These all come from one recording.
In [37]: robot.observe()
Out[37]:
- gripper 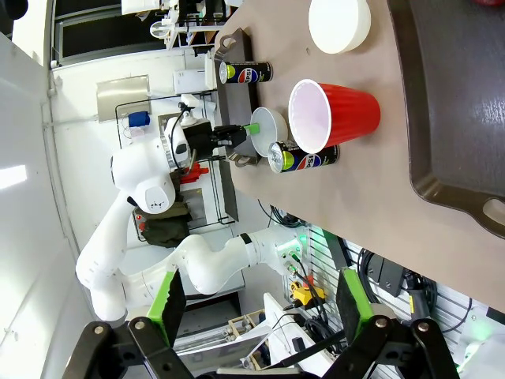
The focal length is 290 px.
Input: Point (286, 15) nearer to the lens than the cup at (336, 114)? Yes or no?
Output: No
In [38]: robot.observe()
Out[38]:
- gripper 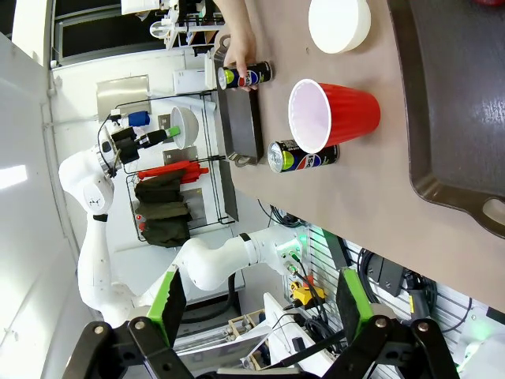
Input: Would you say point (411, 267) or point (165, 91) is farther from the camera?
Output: Point (165, 91).
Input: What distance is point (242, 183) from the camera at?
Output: About 3.2 ft.
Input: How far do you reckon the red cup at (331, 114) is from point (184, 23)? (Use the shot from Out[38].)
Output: Just about 9.4 ft.
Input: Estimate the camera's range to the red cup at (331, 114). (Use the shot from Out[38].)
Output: I'd estimate 1.1 ft.
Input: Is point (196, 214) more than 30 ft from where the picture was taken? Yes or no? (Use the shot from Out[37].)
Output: No
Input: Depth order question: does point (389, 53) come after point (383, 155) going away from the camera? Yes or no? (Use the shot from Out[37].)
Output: No
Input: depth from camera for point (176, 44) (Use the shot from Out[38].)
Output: Around 11.6 ft.
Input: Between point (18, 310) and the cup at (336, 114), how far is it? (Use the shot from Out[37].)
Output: approx 10.2 ft
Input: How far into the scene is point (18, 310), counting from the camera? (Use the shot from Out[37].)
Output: It's 6.3 ft away.
